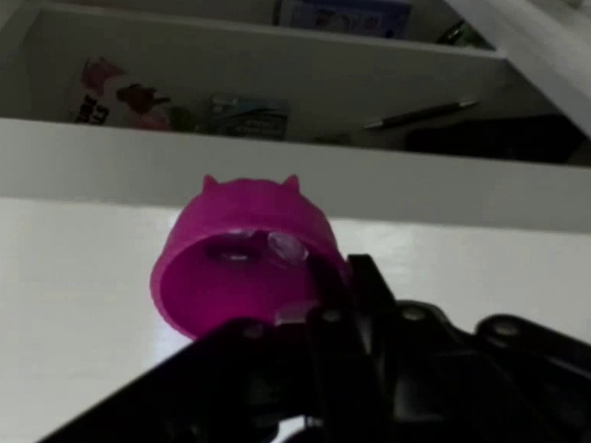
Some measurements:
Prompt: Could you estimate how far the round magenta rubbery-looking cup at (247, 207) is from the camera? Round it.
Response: 6 inches

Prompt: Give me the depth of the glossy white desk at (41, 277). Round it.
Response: 10 inches

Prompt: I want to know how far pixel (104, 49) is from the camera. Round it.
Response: 23 inches

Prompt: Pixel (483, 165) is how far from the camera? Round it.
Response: 12 inches

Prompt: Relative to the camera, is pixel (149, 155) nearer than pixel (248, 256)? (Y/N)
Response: N

